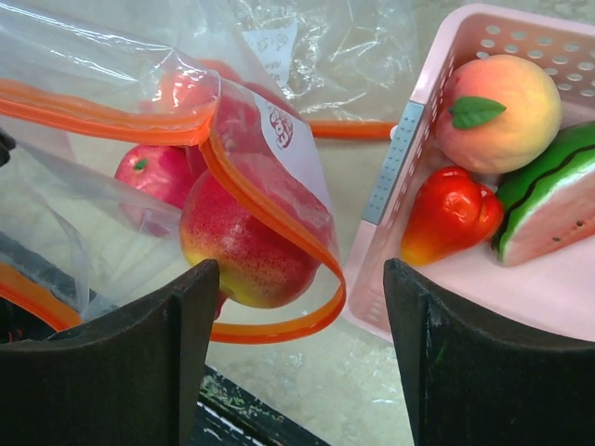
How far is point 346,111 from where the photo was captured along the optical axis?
318 mm

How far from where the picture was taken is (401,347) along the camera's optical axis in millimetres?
126

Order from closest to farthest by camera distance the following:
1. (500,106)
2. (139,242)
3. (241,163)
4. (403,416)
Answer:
(241,163)
(500,106)
(403,416)
(139,242)

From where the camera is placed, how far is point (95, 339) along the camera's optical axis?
0.070 metres

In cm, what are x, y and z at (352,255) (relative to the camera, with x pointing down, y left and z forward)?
(1.8, -3.1, 23.4)

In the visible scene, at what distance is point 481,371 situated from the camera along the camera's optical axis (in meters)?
0.069

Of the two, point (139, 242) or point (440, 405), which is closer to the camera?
point (440, 405)

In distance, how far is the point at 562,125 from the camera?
26.6 cm

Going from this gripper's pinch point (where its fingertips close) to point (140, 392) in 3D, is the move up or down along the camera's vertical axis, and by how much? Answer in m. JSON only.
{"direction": "down", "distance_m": 0.020}

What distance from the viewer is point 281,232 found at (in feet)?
0.435

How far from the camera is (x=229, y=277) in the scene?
14.7 cm

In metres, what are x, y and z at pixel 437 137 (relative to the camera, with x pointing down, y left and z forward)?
(-0.063, -0.093, 0.254)

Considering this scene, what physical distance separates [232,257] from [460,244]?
169 millimetres

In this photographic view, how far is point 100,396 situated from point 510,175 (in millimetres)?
274

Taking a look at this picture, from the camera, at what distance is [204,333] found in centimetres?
12.8

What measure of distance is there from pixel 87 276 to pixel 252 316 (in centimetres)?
20.3

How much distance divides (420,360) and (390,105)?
0.818 ft

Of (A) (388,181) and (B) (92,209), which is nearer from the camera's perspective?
(A) (388,181)

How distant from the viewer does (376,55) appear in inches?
12.18

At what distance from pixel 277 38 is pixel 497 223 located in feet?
0.815

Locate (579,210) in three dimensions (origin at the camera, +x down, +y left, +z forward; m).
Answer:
(-0.011, -0.176, 0.230)

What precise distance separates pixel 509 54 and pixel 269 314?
0.276m

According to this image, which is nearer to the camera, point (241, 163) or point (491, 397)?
point (491, 397)

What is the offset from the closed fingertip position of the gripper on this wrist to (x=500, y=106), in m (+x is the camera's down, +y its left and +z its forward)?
(-0.085, -0.114, 0.057)

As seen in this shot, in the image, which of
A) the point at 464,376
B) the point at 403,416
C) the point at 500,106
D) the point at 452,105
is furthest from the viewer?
the point at 403,416

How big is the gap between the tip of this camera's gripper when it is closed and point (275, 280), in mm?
12

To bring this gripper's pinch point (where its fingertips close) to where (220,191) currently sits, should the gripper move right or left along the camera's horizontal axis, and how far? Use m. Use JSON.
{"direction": "left", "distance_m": 0.032}
